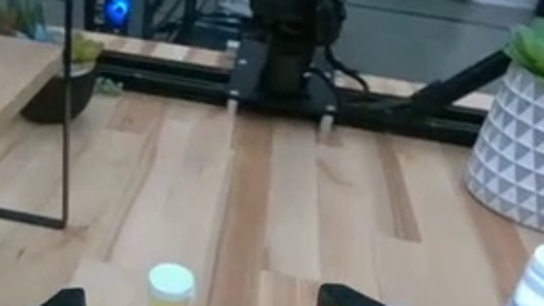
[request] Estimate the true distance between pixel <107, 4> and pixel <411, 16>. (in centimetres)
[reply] About 236.1 centimetres.
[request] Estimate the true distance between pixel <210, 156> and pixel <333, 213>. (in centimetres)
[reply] About 13.7 centimetres.
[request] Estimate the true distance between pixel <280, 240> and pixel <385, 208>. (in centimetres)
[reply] About 12.7 centimetres.
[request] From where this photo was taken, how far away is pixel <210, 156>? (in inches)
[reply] About 24.4 inches.
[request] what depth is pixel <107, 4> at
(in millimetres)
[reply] About 2956 millimetres.
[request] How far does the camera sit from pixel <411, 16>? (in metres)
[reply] About 4.573 metres.
